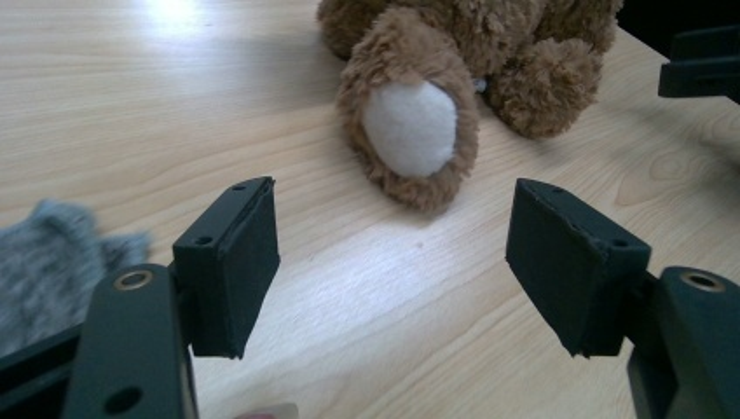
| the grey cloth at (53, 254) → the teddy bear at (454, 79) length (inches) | 6.9 |
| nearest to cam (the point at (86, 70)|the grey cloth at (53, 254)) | grey cloth at (53, 254) |
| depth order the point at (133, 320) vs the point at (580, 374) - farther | point at (580, 374) |
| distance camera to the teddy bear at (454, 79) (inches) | 7.0 |
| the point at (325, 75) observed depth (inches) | 10.4 |
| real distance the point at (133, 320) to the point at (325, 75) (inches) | 9.1 |
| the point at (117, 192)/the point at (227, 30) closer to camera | point at (117, 192) |
